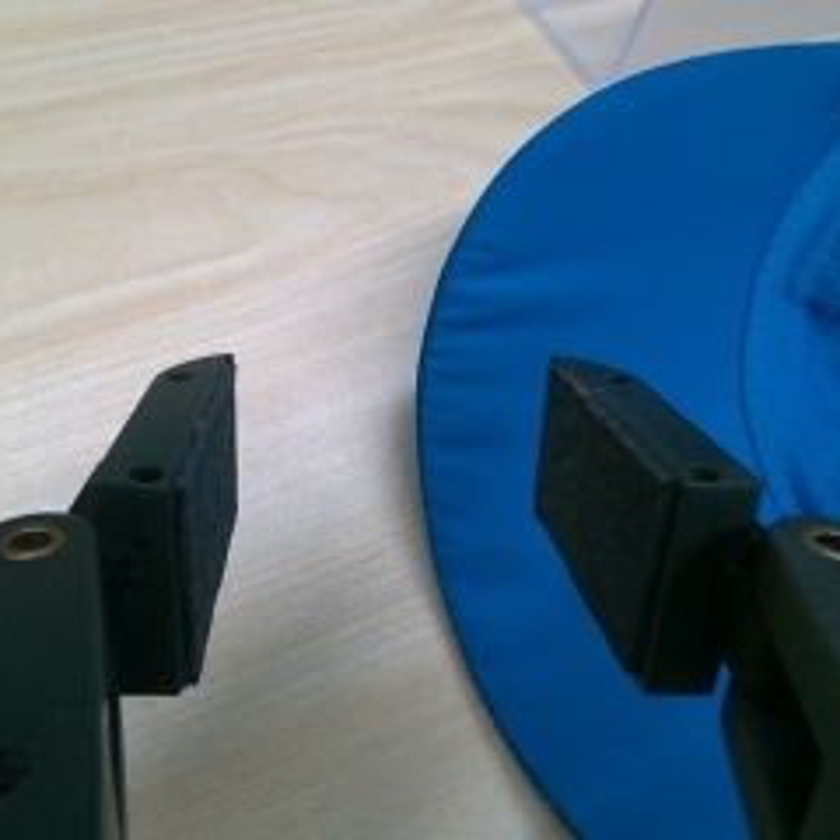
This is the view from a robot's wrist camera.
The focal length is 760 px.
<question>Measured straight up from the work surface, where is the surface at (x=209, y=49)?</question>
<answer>Approximately 0.0 cm.</answer>
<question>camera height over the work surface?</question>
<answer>Approximately 13.0 cm.</answer>
